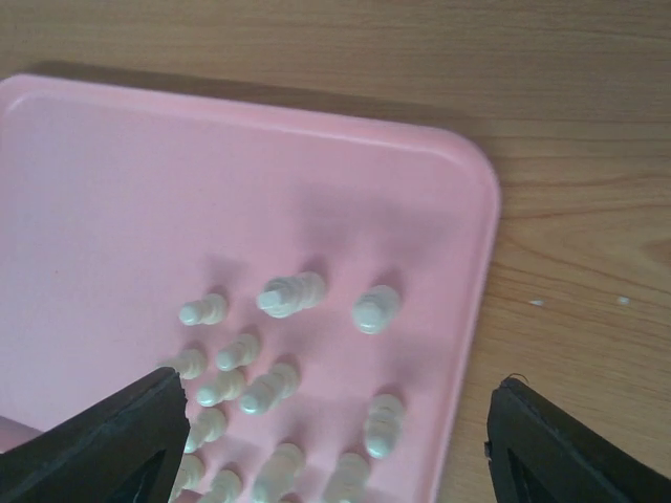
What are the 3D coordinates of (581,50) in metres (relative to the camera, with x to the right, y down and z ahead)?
(0.111, -0.090, 0.183)

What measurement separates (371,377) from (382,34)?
0.171 meters

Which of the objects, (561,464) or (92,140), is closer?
(561,464)

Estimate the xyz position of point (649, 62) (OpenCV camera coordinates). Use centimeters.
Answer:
(13.6, -8.2, 17.7)

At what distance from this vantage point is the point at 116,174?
0.237 metres

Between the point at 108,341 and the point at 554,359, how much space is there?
235mm

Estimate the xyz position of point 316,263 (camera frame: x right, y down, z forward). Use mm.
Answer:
(-10, 6, 207)

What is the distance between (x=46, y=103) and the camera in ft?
0.818

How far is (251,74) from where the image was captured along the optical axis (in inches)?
8.69

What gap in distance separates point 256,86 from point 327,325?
0.433ft

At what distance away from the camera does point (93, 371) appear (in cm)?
23.7

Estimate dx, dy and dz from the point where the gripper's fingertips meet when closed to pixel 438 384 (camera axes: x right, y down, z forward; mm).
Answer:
(47, 29, 97)

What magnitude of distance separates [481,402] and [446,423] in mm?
20

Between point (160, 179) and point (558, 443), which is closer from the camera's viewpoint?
point (558, 443)

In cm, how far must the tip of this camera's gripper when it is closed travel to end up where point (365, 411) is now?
11.4

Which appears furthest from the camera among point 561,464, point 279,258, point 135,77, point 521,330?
point 135,77

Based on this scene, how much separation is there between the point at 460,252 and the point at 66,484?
169mm

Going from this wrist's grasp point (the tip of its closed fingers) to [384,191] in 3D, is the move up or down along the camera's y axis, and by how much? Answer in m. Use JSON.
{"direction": "up", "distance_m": 0.063}

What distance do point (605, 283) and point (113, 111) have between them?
273mm

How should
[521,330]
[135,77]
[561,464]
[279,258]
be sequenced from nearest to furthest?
1. [561,464]
2. [521,330]
3. [279,258]
4. [135,77]

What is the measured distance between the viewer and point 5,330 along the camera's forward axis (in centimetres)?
25.3

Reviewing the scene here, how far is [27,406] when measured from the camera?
0.247 m

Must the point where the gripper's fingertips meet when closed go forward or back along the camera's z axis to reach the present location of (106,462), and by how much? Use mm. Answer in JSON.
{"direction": "back", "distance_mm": 33}

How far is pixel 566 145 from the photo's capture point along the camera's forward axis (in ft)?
0.604

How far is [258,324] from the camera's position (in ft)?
0.702

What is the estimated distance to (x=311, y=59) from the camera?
0.699 feet

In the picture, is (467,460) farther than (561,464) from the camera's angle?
Yes
